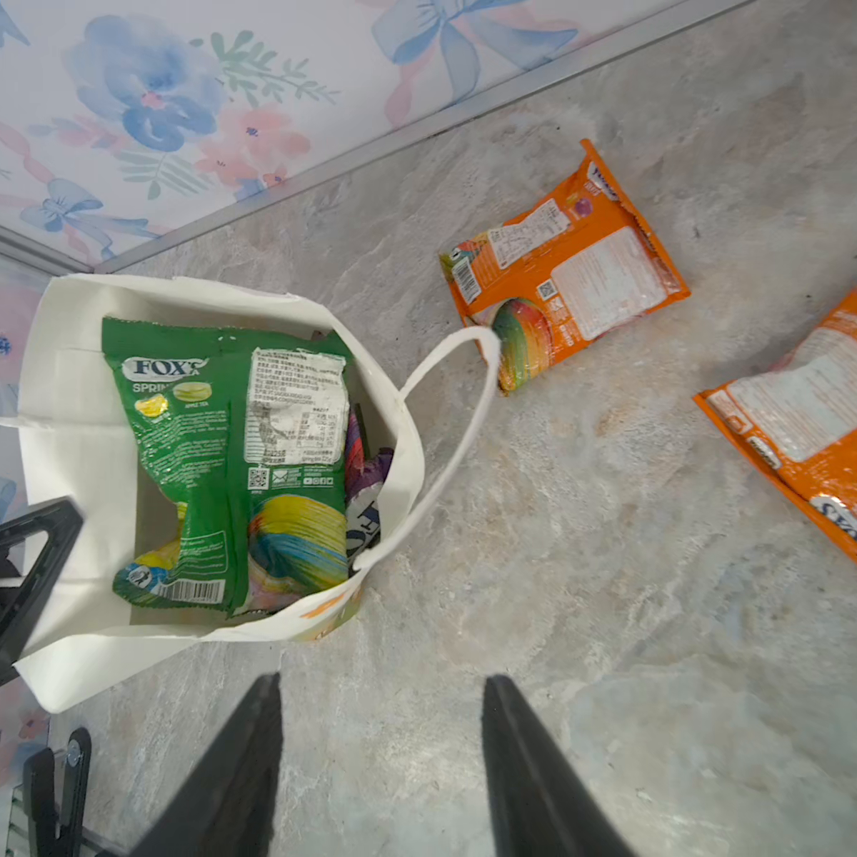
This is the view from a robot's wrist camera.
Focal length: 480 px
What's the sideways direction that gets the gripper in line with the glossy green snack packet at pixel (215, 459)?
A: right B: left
B
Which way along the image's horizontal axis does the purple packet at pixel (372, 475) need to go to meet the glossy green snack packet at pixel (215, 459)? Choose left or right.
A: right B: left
B
